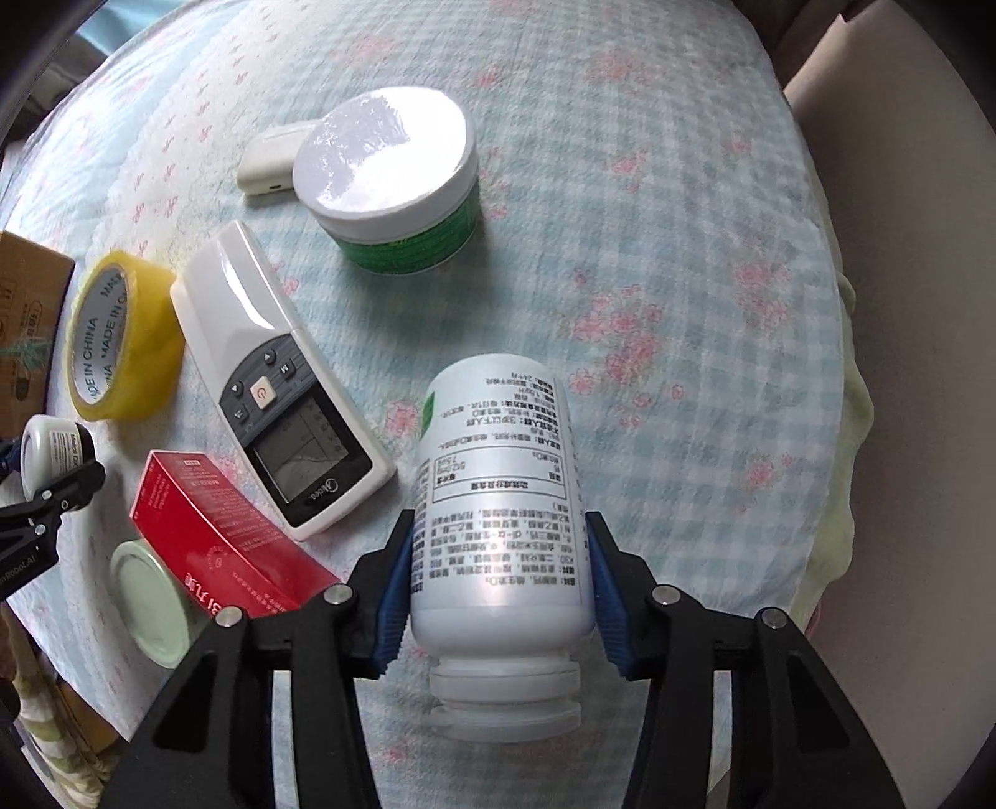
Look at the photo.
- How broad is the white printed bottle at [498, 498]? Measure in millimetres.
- 47 millimetres.
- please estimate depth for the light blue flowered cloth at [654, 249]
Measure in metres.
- 0.174 metres.
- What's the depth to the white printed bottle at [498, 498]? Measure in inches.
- 3.7 inches.
